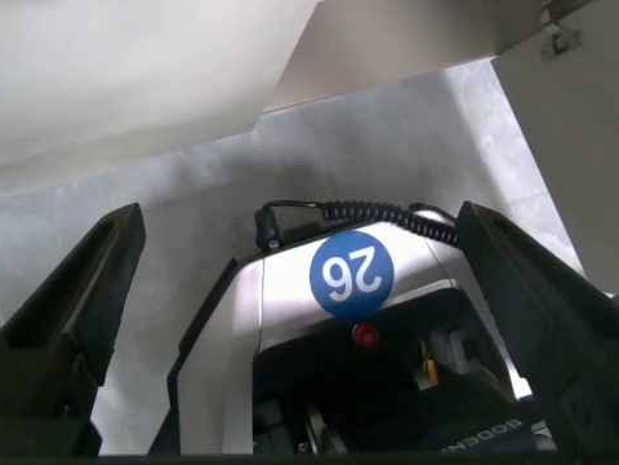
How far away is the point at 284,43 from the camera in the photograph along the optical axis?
286 mm

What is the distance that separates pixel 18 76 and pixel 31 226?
0.483 m

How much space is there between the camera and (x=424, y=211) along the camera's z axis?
1.674 feet

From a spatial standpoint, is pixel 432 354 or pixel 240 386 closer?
pixel 240 386

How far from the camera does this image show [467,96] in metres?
0.794

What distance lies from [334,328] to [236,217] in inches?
11.23

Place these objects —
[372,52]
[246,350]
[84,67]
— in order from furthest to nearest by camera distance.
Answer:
[372,52], [246,350], [84,67]

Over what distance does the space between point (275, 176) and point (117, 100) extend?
418mm

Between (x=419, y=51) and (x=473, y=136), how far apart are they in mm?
240

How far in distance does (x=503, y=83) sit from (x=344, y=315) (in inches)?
18.25

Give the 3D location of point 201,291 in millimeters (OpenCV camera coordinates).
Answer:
(-176, 96, 674)

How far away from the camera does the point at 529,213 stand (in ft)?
2.692

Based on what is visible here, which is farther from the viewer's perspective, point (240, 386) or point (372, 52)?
point (372, 52)

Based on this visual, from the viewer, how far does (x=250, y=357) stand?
45.9 centimetres

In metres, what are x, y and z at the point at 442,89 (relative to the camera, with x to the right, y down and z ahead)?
(0.238, -0.256, 0.782)

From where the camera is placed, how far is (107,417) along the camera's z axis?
642 millimetres

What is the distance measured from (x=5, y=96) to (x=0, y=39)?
0.071 meters

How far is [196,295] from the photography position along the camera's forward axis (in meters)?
0.672

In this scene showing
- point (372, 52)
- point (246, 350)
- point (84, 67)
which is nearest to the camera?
point (84, 67)

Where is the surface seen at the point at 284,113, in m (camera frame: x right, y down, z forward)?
(-0.043, -0.199, 0.705)

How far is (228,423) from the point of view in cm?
46.0

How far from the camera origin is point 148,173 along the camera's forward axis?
645 mm
